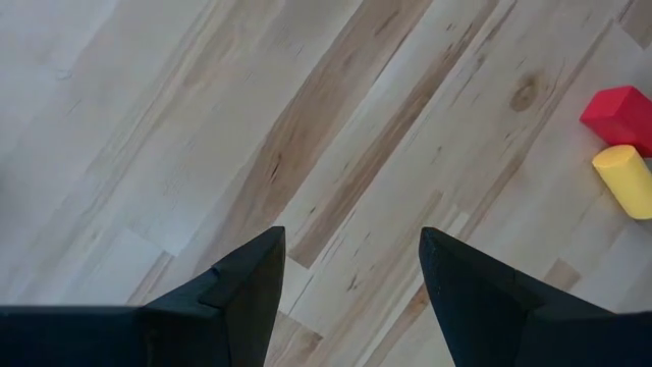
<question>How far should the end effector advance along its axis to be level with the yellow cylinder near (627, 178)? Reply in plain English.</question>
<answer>The gripper's remaining advance to be level with the yellow cylinder near (627, 178) is 16 centimetres.</answer>
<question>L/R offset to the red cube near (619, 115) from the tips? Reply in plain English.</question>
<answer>The side offset from the fingertips to the red cube near (619, 115) works out to 22 centimetres to the right.</answer>
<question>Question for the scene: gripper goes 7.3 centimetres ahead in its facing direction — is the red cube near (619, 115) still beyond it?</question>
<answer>Yes</answer>
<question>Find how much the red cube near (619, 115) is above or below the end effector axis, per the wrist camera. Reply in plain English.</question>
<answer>On the wrist cam picture, the red cube near (619, 115) is away from where the fingers aim, vertically, by 2 centimetres up.</answer>
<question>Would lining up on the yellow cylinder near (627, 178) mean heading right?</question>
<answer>Yes</answer>
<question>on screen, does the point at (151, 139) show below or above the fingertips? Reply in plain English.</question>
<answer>In the picture, the point at (151, 139) is above the fingertips.</answer>
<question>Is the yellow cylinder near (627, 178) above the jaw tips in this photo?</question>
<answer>Yes.</answer>
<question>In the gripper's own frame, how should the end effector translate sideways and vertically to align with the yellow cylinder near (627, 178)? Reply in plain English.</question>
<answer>To line the gripper up with the yellow cylinder near (627, 178) in its own frame, it should move 24 centimetres to the right and 3 centimetres down.</answer>
